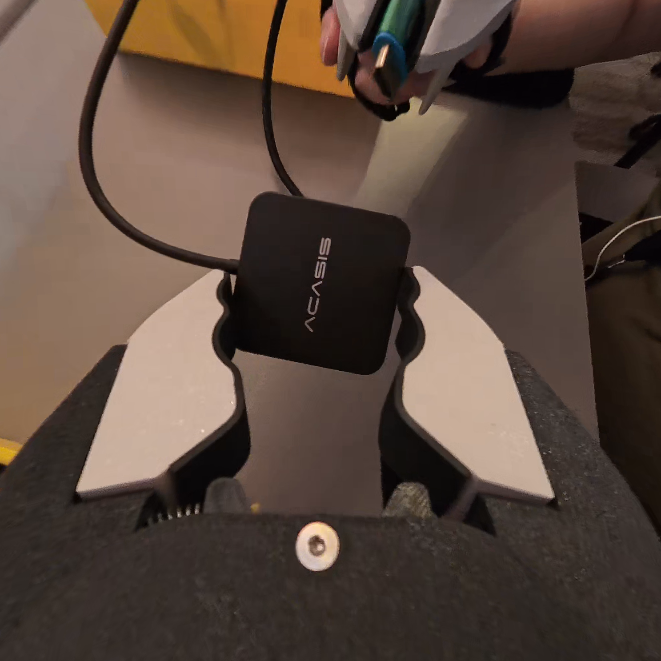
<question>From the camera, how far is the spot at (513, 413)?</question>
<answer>7.7 cm from the camera.</answer>
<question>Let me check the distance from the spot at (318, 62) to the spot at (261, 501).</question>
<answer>Approximately 35.3 cm.</answer>
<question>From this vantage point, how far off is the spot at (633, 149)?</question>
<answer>Somewhere near 72.1 cm.</answer>
